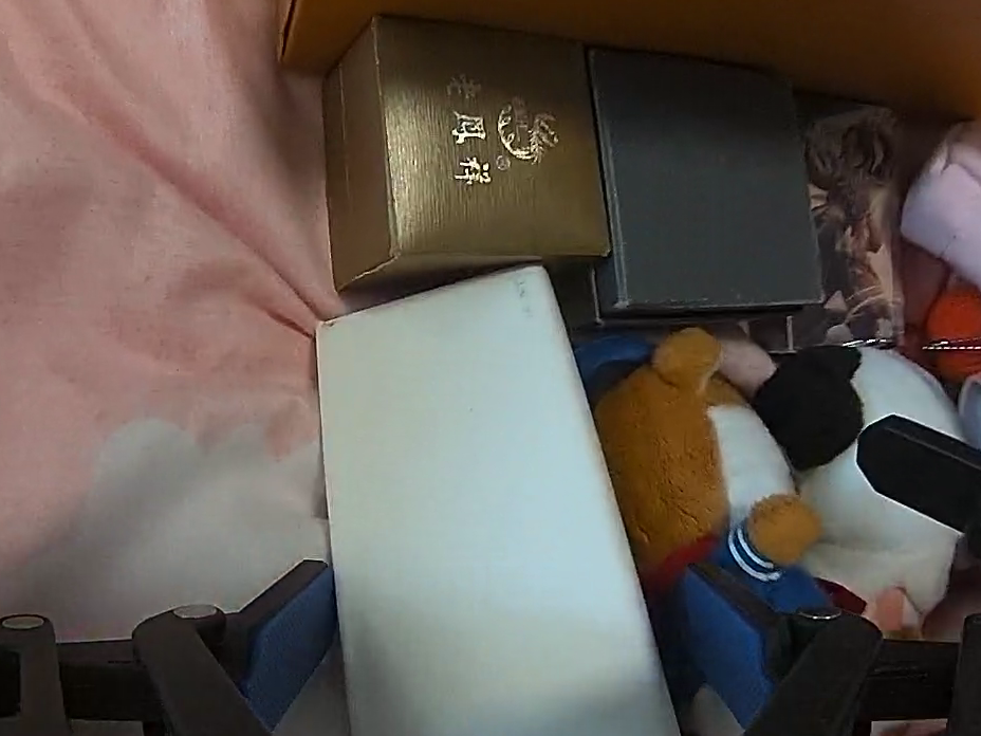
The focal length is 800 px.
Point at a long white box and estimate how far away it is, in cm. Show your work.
Pixel: (476, 519)
Edges: (338, 608), (623, 532)
Size in pixels = √((623 - 338)² + (608 - 532)²) = 295 px
Real size ≈ 5.1 cm
Depth = focal length · real size / size in pixels = 800 · 5.1 / 295 = 13.8 cm
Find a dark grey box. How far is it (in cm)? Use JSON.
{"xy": [703, 191], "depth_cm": 18.2}
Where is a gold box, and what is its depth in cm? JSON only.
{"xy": [465, 160], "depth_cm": 15.7}
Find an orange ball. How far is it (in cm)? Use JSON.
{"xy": [957, 329], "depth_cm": 22.1}
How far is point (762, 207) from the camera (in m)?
0.190
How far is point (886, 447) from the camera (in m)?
0.169
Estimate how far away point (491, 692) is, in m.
0.120
